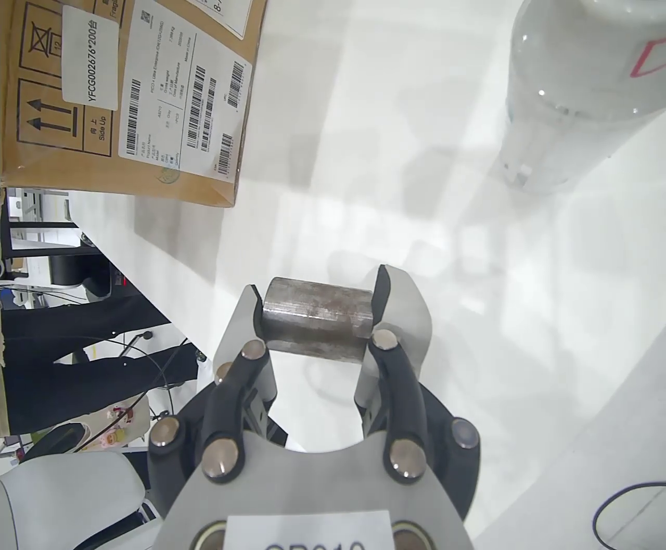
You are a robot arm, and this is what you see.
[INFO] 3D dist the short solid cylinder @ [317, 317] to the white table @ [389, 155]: 12cm
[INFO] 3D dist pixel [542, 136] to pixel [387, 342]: 8cm
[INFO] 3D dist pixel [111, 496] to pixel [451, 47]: 67cm
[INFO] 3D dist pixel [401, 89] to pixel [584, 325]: 17cm
